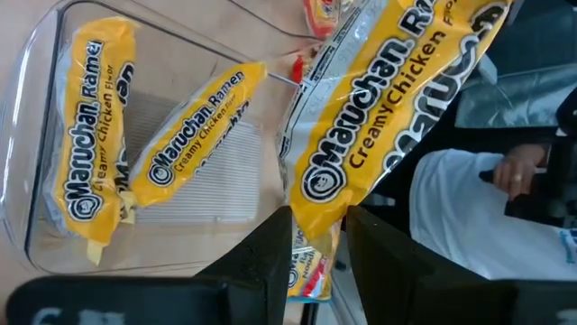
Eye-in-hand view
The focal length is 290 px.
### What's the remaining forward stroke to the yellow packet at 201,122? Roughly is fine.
10 centimetres.

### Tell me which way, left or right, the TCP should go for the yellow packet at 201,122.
Left.

